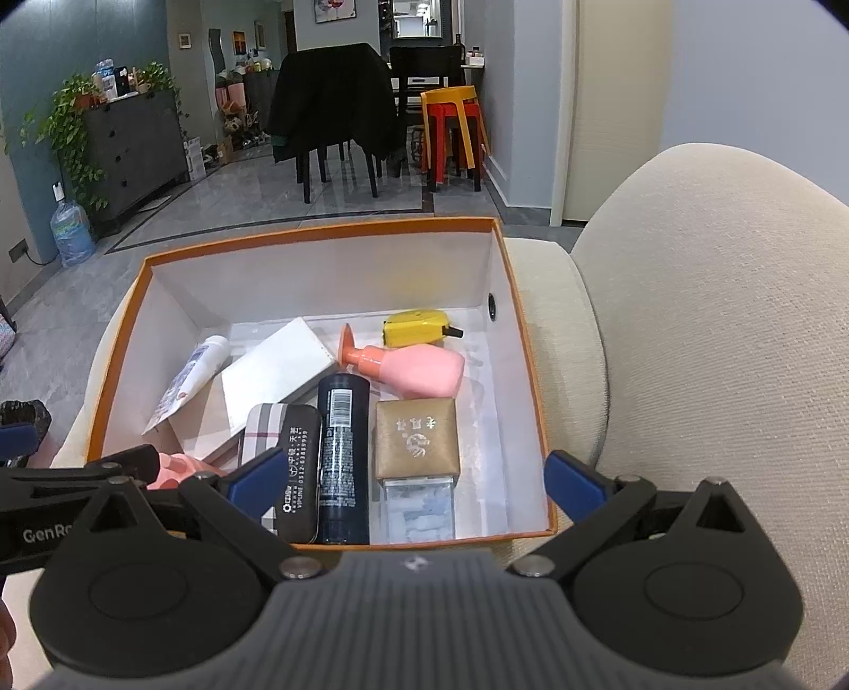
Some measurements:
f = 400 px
How far off is the plaid case near [301, 468] from the gold box near [416, 435]? Roughly is fine. Don't use digits. Eight centimetres.
depth from camera for the dark cylinder bottle near [343, 456]
Roughly is fine. Don't use digits. Twenty-eight centimetres.
The pink pump bottle near [408, 369] — depth? Roughly is fine. Don't use digits. Thirty centimetres.
Which one is closer up, the yellow tape measure or the gold box near [416, 435]? The gold box.
Checking: how far is the pink pump bottle near [408, 369] from the orange box near [329, 233]? Roughly is fine. Don't use digits. Twelve centimetres.
